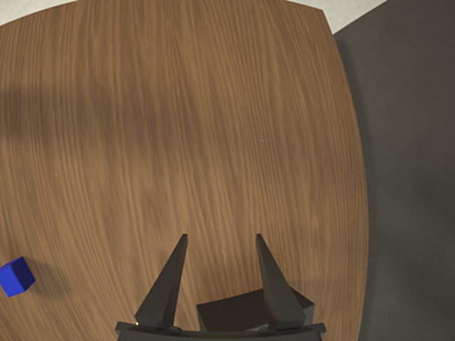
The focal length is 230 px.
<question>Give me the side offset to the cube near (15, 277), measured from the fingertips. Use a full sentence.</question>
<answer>The lateral offset of the cube near (15, 277) from the gripper fingertips is 19.5 cm left.</answer>
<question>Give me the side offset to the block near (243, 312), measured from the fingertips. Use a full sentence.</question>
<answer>The lateral offset of the block near (243, 312) from the gripper fingertips is 2.3 cm right.</answer>
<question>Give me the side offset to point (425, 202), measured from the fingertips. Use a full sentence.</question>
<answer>The lateral offset of point (425, 202) from the gripper fingertips is 35.6 cm right.</answer>
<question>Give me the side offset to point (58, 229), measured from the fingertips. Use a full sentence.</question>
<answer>The lateral offset of point (58, 229) from the gripper fingertips is 16.0 cm left.</answer>
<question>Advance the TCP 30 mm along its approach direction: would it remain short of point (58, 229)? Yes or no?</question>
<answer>no</answer>
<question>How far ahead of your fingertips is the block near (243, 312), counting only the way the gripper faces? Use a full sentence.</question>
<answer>The block near (243, 312) lies ahead of the gripper tips, along the gripper axis, by 1.1 cm.</answer>
